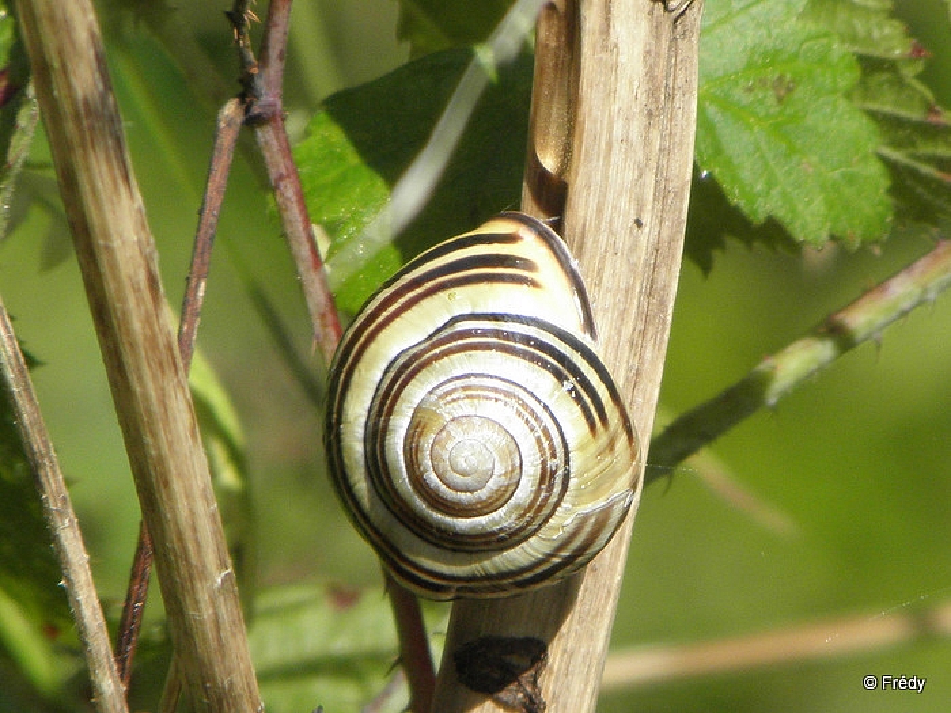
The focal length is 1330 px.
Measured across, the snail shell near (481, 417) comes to two centimetres.
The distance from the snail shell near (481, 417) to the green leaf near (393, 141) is two centimetres.
